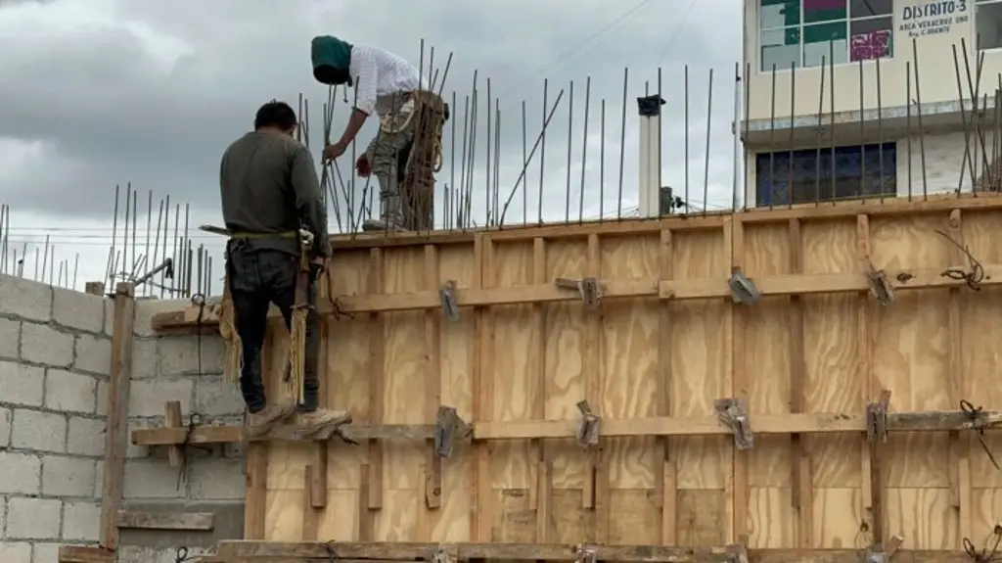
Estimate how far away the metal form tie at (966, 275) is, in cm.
687.1
